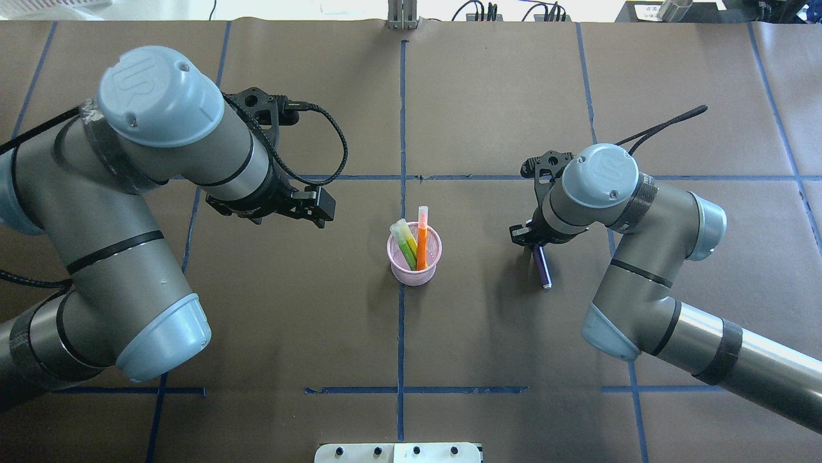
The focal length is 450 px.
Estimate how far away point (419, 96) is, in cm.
96.8
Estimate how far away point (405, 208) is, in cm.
86.8
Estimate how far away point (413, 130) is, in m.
0.937
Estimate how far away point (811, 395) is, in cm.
47.6
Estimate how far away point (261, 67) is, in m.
0.989
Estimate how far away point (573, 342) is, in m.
0.788
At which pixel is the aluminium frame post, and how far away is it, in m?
(402, 14), 0.992 m
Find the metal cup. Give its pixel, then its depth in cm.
(671, 11), 107.5 cm
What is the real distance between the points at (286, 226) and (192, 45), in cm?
50.5
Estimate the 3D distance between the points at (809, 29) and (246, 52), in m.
1.287
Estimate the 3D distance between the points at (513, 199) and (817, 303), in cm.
57.7
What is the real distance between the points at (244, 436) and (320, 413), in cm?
12.5
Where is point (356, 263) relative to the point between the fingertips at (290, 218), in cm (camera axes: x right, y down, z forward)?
6.8, 7.8, 19.9
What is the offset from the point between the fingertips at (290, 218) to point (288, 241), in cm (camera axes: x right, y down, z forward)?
-6.3, 3.7, 21.7
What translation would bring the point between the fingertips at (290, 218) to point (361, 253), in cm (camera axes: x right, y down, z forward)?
7.7, 5.8, 20.9
